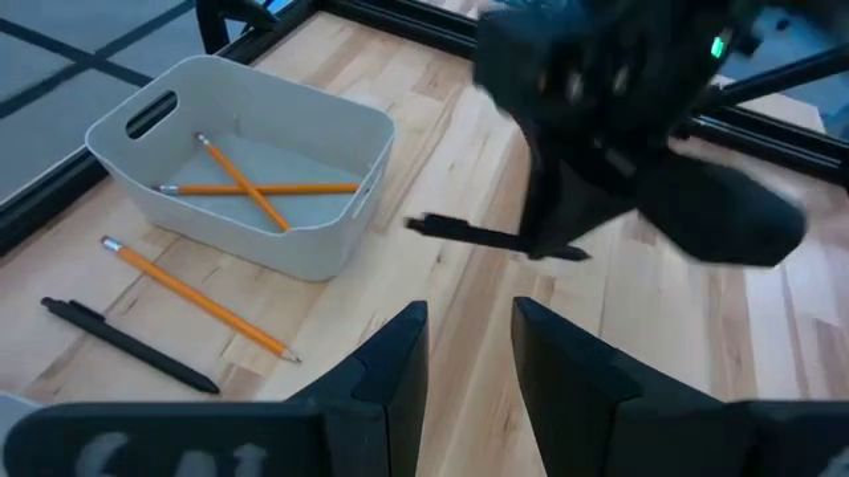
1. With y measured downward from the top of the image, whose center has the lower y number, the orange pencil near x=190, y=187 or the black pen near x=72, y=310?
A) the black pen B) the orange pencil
B
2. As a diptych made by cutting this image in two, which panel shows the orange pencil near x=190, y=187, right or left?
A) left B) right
A
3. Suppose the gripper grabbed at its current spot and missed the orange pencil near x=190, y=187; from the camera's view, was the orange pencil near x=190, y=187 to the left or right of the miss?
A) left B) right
A
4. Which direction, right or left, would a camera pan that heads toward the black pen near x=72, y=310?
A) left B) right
A
